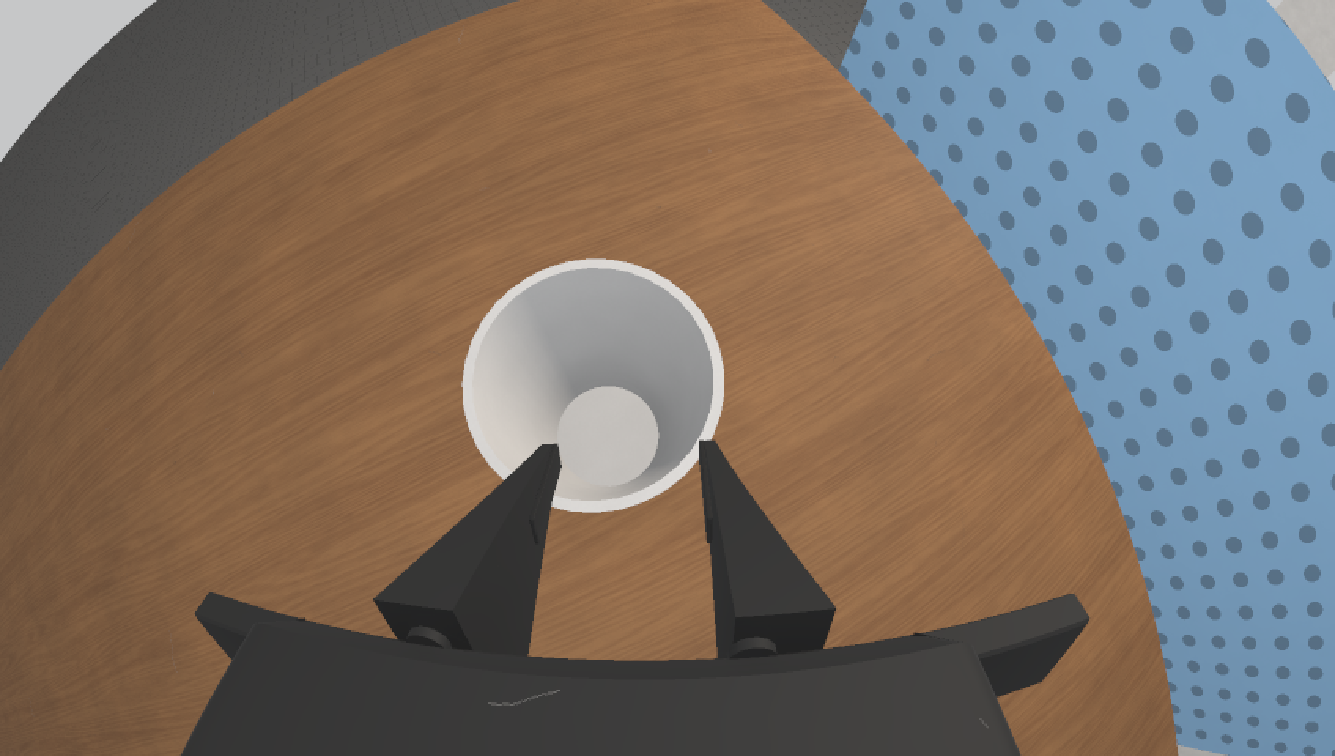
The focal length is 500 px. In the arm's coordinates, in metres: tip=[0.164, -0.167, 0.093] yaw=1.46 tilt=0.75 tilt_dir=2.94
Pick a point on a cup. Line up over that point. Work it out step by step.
Cup: pixel (595, 381)
Spot straight below the gripper: (631, 484)
Offset right in the image ≈ -0.015 m
Offset up in the image ≈ 0.047 m
Image right, in the arm's axes = (cos(yaw), sin(yaw)) = (cos(1.46), sin(1.46)) = (0.111, 0.994)
Image up, in the arm's axes = (-sin(yaw), cos(yaw)) = (-0.994, 0.111)
Move = offset right * image right + offset up * image up = -0.015 * (0.111, 0.994) + 0.047 * (-0.994, 0.111) = (-0.048, -0.010) m
Target = tip + move = (0.164, -0.167) + (-0.048, -0.010) = (0.116, -0.177) m
Distance to move = sqrt((-0.048)^2 + (-0.010)^2) = 0.049 m
Lined up before the move (within 0.02 m)? 0.049 >= 0.02, so no
